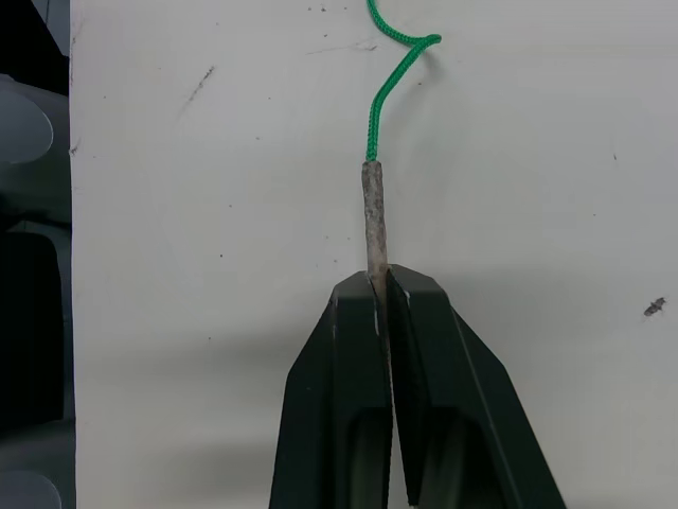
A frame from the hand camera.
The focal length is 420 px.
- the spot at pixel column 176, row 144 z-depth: 12.8 cm.
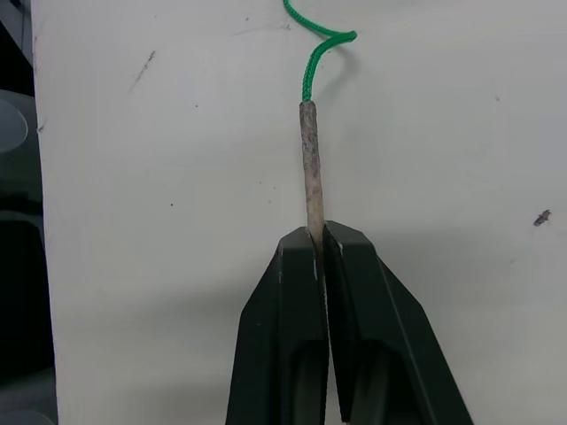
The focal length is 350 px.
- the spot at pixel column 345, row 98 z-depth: 12.3 cm.
